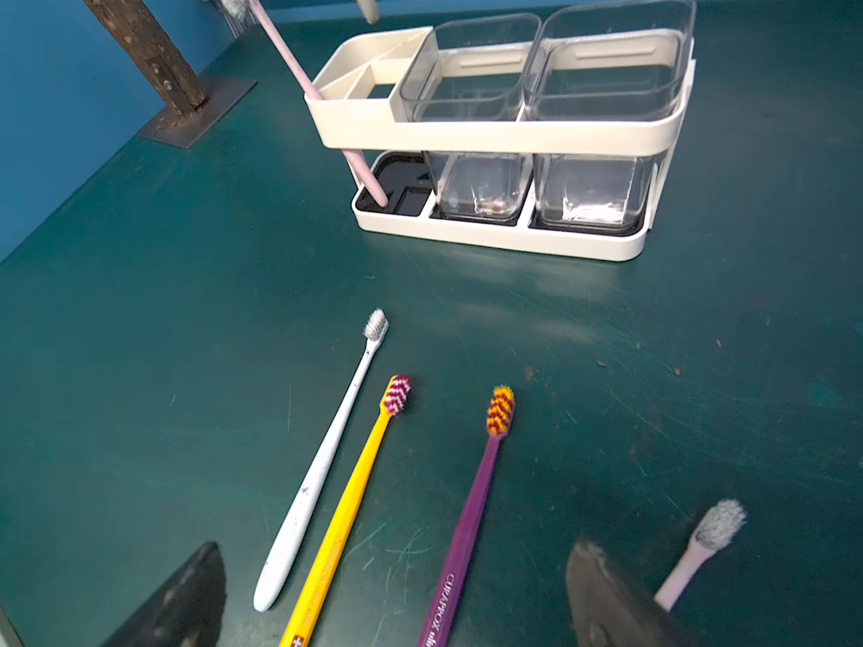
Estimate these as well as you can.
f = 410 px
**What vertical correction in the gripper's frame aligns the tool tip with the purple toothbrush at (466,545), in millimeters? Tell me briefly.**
Go 101 millimetres down.

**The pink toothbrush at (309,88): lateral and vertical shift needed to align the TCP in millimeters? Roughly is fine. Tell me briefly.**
Go 55 millimetres left and 103 millimetres up.

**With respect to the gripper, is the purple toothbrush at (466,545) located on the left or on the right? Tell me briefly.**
Right for the purple toothbrush at (466,545).

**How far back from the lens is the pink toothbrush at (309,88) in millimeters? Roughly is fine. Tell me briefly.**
275 millimetres, roughly.

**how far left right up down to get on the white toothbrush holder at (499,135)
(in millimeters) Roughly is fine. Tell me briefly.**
Slide 65 millimetres right and 78 millimetres up.

